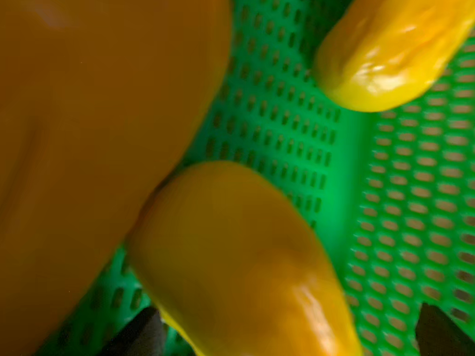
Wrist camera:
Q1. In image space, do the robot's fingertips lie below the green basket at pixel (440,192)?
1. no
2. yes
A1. 2. yes

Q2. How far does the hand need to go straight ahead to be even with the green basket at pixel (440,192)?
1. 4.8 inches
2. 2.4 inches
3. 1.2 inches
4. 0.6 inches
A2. 2. 2.4 inches

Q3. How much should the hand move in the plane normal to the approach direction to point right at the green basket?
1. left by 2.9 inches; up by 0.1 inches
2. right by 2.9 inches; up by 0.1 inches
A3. 2. right by 2.9 inches; up by 0.1 inches

